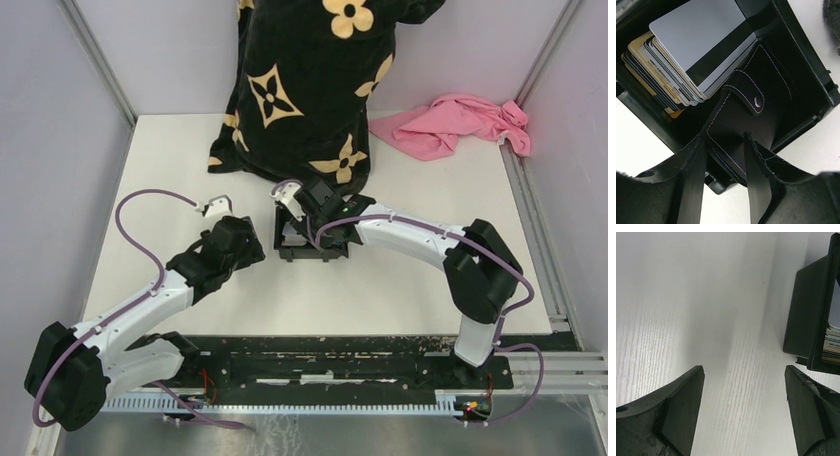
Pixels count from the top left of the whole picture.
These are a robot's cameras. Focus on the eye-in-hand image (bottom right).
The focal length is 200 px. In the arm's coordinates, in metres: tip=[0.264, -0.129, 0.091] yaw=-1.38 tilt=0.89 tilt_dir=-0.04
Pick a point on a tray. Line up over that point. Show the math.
Tray: at (800, 311)
Going straight down, the gripper lands at: (725, 359)
Error right in the picture ≈ 0.076 m
Error up in the picture ≈ 0.052 m
Picture right, in the arm's axes = (cos(yaw), sin(yaw)) = (cos(-1.38), sin(-1.38)) = (0.190, -0.982)
Picture up, in the arm's axes = (-sin(yaw), cos(yaw)) = (0.982, 0.190)
Move = error right × picture right + error up × picture up = 0.076 × (0.190, -0.982) + 0.052 × (0.982, 0.190) = (0.066, -0.065) m
Goal = tip + move = (0.264, -0.129) + (0.066, -0.065) = (0.330, -0.194) m
Length of the move = √(0.066² + (-0.065)²) = 0.093 m
Lined up before moving (within 0.02 m)? 0.093 ≥ 0.02, so no
